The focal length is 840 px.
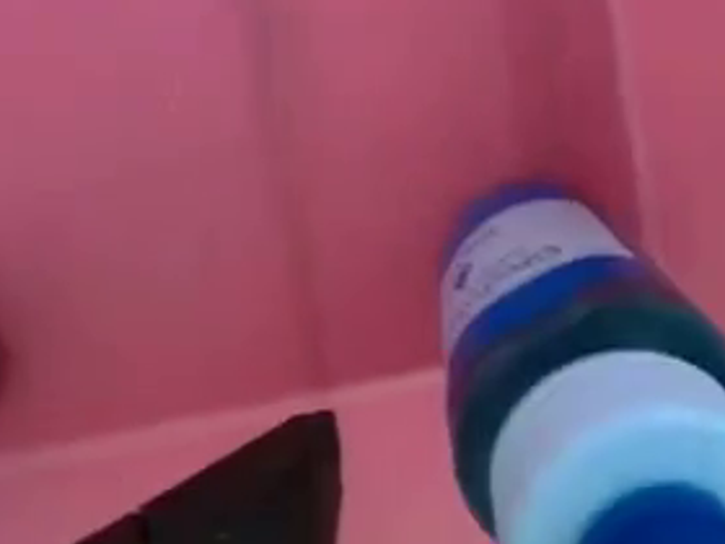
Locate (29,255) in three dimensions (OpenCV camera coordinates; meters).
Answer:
(-0.063, -0.003, 0.173)

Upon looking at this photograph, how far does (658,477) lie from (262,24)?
0.114 m

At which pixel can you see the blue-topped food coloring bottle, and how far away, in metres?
(607, 428), 0.075 metres

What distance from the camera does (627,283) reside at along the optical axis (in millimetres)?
98

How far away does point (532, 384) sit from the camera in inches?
3.54

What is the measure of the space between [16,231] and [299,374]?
2.37 inches

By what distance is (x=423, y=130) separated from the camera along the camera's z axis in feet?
0.528

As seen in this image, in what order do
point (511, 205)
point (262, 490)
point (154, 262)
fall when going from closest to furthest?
point (262, 490) → point (511, 205) → point (154, 262)

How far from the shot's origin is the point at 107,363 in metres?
0.179

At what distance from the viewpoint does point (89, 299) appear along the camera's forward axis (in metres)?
0.175

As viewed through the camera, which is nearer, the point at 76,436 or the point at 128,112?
the point at 128,112

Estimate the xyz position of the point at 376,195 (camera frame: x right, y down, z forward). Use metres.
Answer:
(0.003, -0.015, 0.165)

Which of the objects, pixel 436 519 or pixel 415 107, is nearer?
pixel 415 107

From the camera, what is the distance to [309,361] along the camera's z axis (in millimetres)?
176

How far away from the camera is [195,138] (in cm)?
16.4

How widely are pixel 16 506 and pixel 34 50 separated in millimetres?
96

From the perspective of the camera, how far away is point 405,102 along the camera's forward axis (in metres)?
0.159
